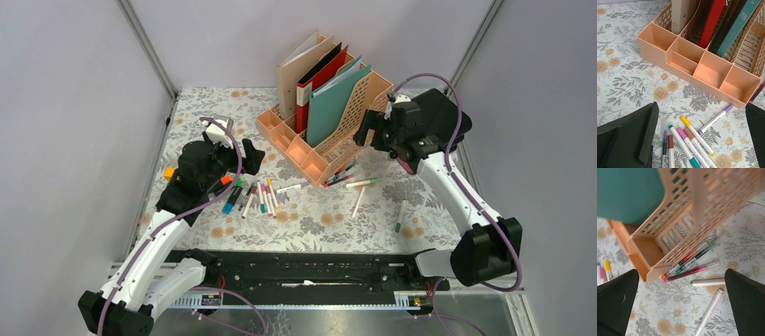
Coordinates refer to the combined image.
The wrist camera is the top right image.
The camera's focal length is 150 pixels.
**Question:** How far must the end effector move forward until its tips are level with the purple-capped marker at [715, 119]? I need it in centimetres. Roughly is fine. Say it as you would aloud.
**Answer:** Eleven centimetres

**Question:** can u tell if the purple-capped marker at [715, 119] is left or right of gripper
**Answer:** Right

